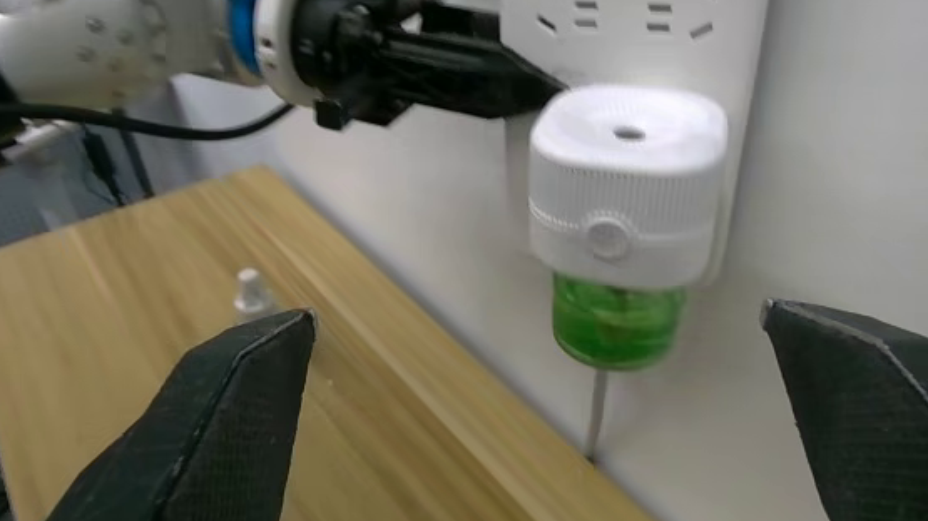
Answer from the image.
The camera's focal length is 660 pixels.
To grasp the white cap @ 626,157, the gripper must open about 5.3 cm.
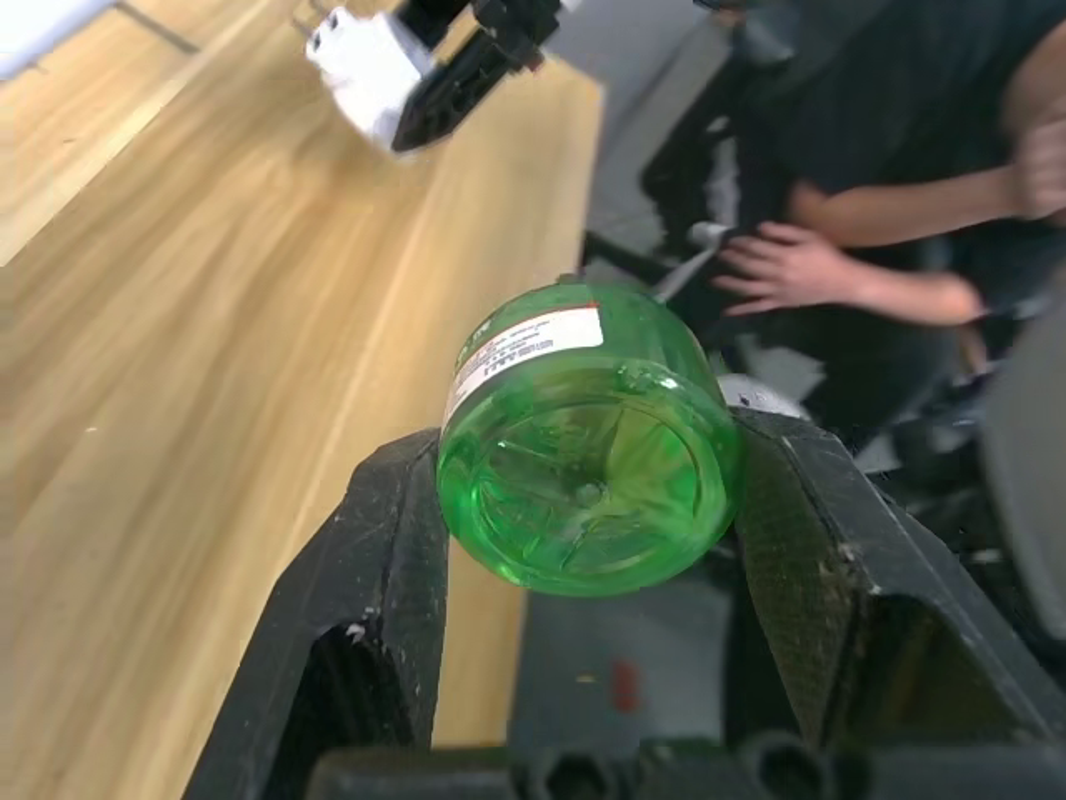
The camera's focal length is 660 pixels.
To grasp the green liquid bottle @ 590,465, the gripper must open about 3.9 cm.
